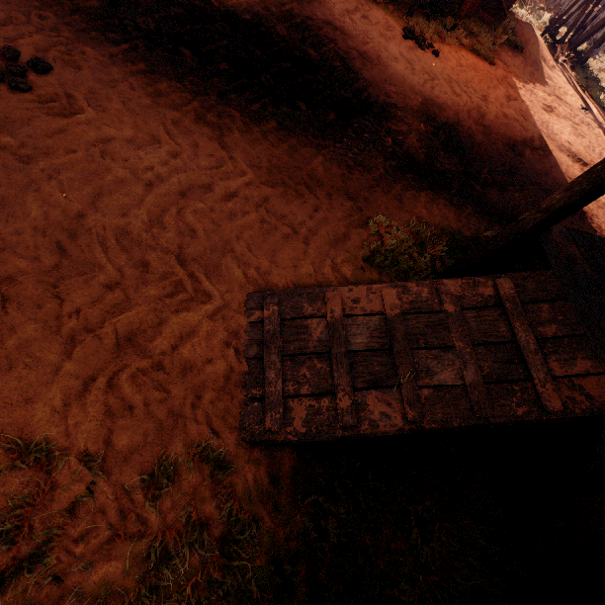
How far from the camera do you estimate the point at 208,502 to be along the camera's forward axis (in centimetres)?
181

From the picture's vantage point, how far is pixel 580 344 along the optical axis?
2195 mm

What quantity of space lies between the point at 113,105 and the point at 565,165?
317 inches

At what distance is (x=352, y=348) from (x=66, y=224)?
218 cm

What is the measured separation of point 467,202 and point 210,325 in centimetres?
394

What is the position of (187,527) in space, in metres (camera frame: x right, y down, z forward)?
(-0.60, 1.16, 1.64)

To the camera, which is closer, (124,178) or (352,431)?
(352,431)

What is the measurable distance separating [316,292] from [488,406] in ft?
4.55

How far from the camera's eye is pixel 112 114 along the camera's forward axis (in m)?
2.76

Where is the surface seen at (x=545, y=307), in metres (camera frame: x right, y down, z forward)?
(1.78, 0.04, 2.33)

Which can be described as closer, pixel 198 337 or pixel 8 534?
pixel 8 534

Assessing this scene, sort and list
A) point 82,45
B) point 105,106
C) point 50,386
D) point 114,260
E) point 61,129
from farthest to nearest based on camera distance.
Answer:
point 82,45 → point 105,106 → point 61,129 → point 114,260 → point 50,386

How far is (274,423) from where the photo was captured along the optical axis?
2.04 m

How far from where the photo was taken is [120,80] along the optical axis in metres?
2.98

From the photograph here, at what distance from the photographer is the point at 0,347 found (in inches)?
69.6

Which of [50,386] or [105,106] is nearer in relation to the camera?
[50,386]

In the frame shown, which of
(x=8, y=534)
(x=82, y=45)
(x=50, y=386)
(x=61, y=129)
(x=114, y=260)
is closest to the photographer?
(x=8, y=534)

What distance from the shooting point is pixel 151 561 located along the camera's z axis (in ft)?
5.30

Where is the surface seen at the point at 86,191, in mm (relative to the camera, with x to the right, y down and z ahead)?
(-1623, -834, 2364)

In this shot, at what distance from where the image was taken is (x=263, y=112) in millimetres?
3579

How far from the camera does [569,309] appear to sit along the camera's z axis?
2307 mm

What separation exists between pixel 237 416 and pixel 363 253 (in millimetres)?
1931

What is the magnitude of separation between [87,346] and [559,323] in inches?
124
